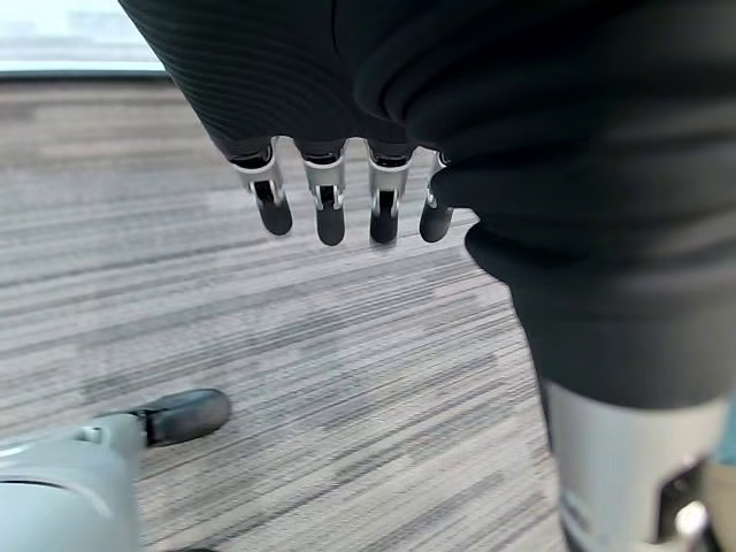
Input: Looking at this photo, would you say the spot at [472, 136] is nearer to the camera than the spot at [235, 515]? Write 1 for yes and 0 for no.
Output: 1
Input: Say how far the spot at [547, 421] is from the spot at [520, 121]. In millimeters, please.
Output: 58mm.
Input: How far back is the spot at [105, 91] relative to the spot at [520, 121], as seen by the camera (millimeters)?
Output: 544mm.
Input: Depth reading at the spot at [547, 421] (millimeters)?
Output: 75mm.
